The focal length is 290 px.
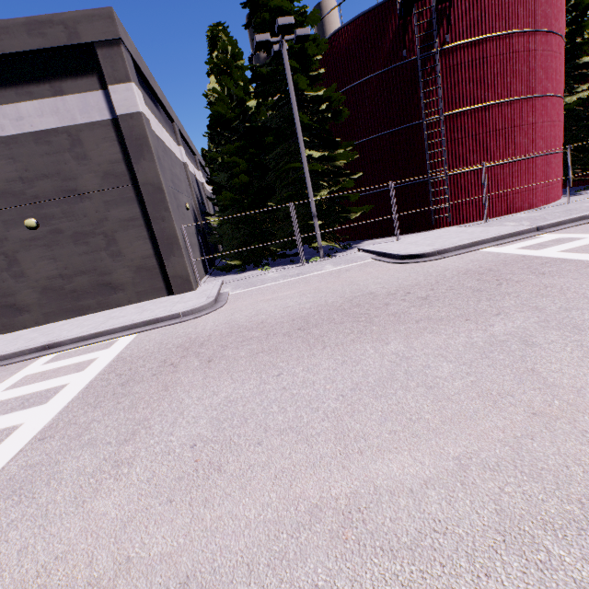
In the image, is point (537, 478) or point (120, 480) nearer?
point (537, 478)

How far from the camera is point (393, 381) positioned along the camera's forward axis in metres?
4.17

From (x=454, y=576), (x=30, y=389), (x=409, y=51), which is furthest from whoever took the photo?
(x=409, y=51)

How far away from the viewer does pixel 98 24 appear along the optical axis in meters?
10.8

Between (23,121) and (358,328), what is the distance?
14.8 m

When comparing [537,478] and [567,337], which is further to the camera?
[567,337]

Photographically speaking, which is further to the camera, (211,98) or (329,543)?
(211,98)

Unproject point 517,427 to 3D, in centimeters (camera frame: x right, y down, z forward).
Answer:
(226, 135, 299)

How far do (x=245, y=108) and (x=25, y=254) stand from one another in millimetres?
13342

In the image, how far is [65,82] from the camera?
11.3m

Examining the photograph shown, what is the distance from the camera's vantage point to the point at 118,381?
20.1ft

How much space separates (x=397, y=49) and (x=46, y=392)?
21059 mm

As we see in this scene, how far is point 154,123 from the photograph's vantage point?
14320 millimetres

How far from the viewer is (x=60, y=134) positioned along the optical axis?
11.6m

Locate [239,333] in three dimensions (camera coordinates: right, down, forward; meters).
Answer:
(-1.38, 0.99, 7.43)

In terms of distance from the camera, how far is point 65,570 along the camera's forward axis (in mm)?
2535

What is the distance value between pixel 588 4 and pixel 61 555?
34.5 m

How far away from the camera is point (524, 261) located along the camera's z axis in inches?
327

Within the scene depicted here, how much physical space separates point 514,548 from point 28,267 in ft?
54.7

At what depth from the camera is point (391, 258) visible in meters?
12.3

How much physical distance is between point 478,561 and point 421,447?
1.02 metres

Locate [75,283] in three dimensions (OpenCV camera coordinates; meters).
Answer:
(-9.53, -0.46, 12.84)

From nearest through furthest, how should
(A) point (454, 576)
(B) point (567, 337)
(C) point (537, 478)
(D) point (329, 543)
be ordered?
1. (A) point (454, 576)
2. (D) point (329, 543)
3. (C) point (537, 478)
4. (B) point (567, 337)
